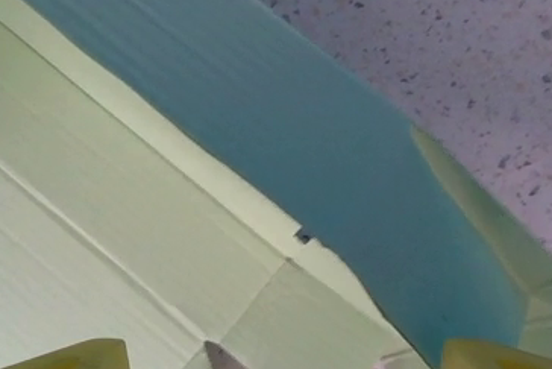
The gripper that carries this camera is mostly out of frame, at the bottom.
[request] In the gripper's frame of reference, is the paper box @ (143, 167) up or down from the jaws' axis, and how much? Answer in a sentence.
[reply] Move the gripper 2.9 cm down.
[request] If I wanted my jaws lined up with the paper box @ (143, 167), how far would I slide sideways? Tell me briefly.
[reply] From here, 4.9 cm to the left.
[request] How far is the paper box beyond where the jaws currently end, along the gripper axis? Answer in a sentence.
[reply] I'd say 11.9 cm.
